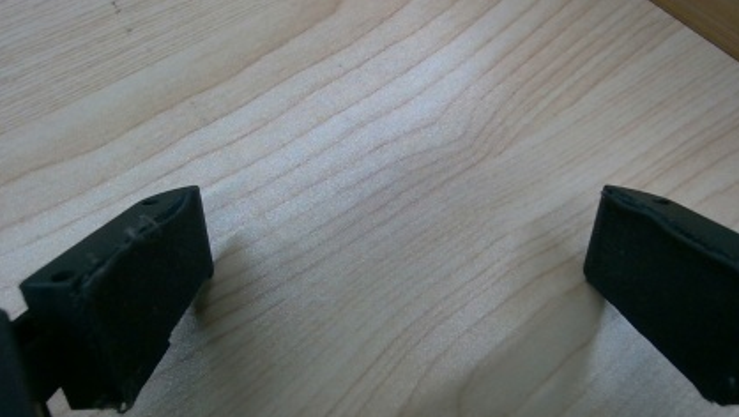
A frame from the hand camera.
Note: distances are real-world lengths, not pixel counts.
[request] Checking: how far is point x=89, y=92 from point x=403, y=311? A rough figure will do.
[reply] 11 cm
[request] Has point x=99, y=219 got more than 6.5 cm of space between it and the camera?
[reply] yes
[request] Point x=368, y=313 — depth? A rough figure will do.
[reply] 9 cm
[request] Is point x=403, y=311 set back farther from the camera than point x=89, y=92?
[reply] no
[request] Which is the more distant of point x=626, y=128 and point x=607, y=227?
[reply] point x=626, y=128
